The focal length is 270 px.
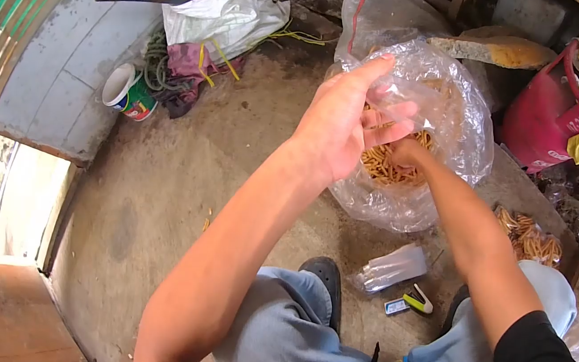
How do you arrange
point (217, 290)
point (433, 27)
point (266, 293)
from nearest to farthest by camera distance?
point (217, 290) → point (266, 293) → point (433, 27)

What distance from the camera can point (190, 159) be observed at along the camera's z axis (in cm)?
87.5

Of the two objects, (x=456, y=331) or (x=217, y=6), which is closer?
(x=456, y=331)

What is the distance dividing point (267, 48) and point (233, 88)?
18.8 cm

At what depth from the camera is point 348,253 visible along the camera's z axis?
683mm

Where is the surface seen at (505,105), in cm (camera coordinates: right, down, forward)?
(64.2, -25.0, 61.9)

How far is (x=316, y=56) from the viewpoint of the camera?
0.848 m

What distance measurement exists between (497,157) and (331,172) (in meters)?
0.687

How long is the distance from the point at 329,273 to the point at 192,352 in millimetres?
470

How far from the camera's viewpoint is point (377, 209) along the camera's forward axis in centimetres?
49.9

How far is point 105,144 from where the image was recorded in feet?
3.398

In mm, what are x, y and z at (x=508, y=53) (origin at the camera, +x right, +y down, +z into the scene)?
(489, -316, 431)

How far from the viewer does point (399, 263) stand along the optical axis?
1.986ft

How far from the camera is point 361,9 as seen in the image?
26.26 inches

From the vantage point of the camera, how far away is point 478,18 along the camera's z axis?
27.91 inches

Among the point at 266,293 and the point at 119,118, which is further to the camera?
the point at 119,118

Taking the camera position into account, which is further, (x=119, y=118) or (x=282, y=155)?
(x=119, y=118)

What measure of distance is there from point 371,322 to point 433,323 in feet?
0.572

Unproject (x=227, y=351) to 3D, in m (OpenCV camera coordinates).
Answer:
(-0.067, 0.164, 0.226)

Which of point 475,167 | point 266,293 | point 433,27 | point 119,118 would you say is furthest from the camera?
point 119,118

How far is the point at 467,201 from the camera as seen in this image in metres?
0.283

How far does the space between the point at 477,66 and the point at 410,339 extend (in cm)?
77.5

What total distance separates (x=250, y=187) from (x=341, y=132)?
8.4cm
